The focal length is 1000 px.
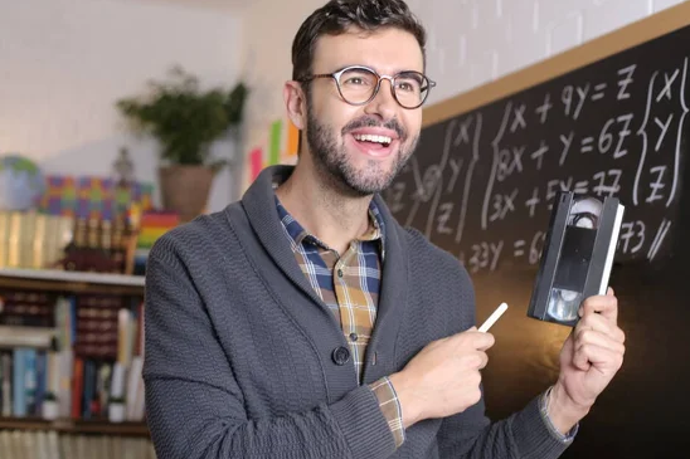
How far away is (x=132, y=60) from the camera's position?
5.04 metres

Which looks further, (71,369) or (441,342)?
(71,369)

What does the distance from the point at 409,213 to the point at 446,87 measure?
16.5 inches

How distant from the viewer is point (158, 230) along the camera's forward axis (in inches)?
181

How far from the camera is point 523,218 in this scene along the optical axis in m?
2.59

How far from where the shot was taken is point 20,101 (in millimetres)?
4868

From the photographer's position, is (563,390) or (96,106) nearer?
(563,390)

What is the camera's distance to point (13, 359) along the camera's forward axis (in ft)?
14.2

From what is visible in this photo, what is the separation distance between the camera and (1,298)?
171 inches

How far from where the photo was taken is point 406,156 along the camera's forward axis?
161cm

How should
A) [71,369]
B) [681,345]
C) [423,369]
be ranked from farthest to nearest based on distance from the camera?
[71,369], [681,345], [423,369]

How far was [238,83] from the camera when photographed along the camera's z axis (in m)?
5.01

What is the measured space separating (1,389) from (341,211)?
3.12 meters

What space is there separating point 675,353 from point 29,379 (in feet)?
10.2

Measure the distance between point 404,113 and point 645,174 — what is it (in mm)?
765

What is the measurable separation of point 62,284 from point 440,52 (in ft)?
6.97

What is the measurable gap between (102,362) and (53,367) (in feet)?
0.71

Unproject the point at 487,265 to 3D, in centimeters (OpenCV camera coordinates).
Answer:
(39, 10, 273)

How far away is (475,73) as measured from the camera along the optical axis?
2.97 metres

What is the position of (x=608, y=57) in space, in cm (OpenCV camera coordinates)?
(61, -40, 231)

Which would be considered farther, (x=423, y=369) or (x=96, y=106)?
(x=96, y=106)

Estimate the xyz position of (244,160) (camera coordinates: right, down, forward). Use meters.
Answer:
(-0.50, -0.35, 5.04)

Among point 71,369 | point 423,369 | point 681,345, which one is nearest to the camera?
point 423,369
